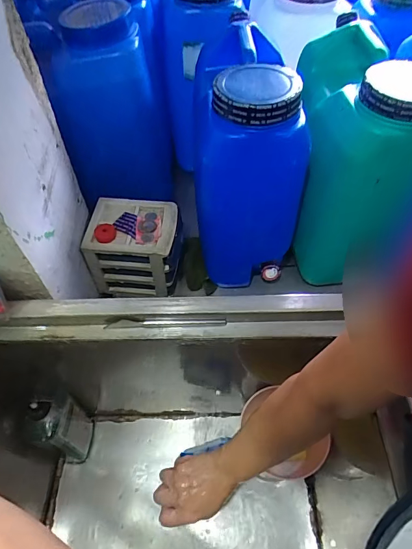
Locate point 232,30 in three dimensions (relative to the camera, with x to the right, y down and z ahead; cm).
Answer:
(4.4, -41.3, 62.9)

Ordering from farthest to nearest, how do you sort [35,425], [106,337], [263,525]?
[263,525] > [35,425] > [106,337]

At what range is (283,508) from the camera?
71.2 cm

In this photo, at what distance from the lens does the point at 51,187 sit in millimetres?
562

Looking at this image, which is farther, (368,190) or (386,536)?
(368,190)

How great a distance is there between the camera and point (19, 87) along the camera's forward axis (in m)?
0.470

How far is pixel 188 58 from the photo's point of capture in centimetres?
76.2

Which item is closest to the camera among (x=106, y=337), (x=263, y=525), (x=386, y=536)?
(x=386, y=536)

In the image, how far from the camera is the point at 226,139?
50.8 centimetres

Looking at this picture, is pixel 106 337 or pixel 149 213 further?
pixel 149 213

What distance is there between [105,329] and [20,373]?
183 millimetres

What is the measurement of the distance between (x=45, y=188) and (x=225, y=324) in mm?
324

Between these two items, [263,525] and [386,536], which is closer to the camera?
[386,536]

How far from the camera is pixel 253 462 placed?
468 mm

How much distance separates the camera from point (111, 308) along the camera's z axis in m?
0.500

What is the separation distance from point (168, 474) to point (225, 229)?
40.2 cm

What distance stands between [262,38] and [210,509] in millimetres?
729

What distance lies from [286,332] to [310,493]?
41.7 cm

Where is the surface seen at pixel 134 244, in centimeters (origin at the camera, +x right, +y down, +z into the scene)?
(-13.2, -5.5, 68.3)

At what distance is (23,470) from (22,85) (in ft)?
2.211

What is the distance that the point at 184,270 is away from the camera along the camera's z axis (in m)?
0.811

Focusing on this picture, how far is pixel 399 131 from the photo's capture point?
19.45 inches

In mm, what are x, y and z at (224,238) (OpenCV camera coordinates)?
(34, -66, 682)
